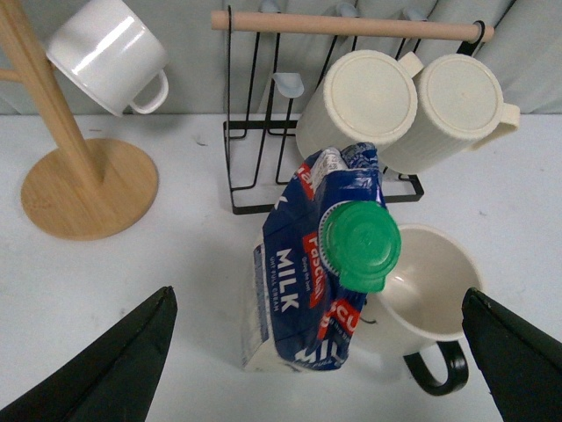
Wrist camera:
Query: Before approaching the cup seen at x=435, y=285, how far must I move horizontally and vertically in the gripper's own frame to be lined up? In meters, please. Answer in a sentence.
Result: The alignment correction needed for the cup seen at x=435, y=285 in the gripper frame is 0.133 m to the right and 0.146 m down.
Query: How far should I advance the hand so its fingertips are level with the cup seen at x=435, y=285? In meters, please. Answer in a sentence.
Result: To be level with the cup seen at x=435, y=285, the gripper must still advance 0.168 m.
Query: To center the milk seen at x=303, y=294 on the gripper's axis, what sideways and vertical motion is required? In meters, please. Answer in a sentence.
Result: To line the gripper up with the milk seen at x=303, y=294 in its own frame, it should move 0.003 m to the right and 0.063 m down.
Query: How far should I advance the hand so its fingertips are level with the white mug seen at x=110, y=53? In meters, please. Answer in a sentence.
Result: To be level with the white mug seen at x=110, y=53, the gripper must still advance 0.197 m.
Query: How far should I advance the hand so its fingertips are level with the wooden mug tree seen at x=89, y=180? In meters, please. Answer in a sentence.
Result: To be level with the wooden mug tree seen at x=89, y=180, the gripper must still advance 0.230 m.
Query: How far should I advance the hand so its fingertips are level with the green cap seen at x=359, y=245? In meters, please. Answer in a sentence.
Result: To be level with the green cap seen at x=359, y=245, the gripper must still advance 0.037 m.
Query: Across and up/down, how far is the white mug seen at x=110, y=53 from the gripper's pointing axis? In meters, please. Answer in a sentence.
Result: The sideways and vertical offset from the gripper's axis to the white mug seen at x=110, y=53 is 0.131 m to the left and 0.046 m up.
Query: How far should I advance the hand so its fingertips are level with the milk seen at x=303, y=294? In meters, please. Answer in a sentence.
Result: To be level with the milk seen at x=303, y=294, the gripper must still advance 0.066 m.
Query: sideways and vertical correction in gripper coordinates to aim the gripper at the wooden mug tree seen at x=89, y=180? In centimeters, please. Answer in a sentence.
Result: To line the gripper up with the wooden mug tree seen at x=89, y=180 in its own frame, it should move 19.3 cm to the left and 6.8 cm down.
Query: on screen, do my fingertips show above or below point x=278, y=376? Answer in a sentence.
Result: The fingertips appear above point x=278, y=376 in the image.
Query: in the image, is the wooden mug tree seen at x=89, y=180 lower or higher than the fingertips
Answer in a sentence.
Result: In the image, the wooden mug tree seen at x=89, y=180 appears higher than the fingertips.
